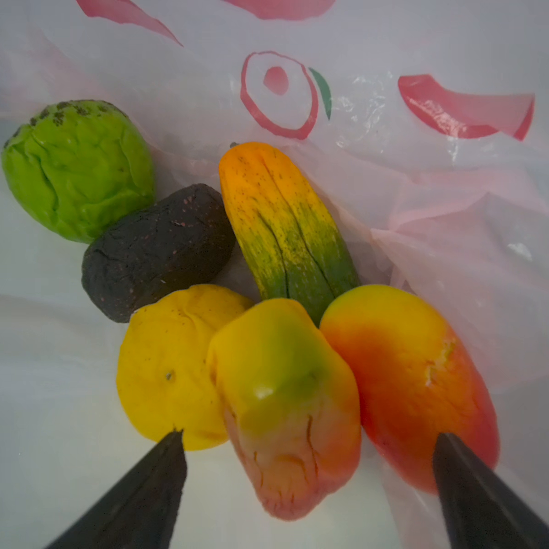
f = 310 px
<question>Where the yellow-and-red mango is the reference, is the bumpy green ball right or left of it in the photo?</question>
<answer>left</answer>
<question>For the dark avocado to reach the yellow-and-red mango, which vertical direction in the image does it need to move?</question>
<answer>down</answer>
<question>When the bumpy green ball is moved to the long orange-and-green fruit @ column 283, row 223, does it go right or left in the photo?</question>
<answer>right</answer>
<question>Moving the lemon so it sits at the yellow-and-red mango: farther from the camera, or closer to the camera?</question>
<answer>closer</answer>
<question>Moving the lemon toward the long orange-and-green fruit @ column 283, row 223: up or down, as seen in the picture?</question>
<answer>up</answer>
<question>Quick one: is the gripper right or left of the dark avocado in the frame?</question>
<answer>right</answer>
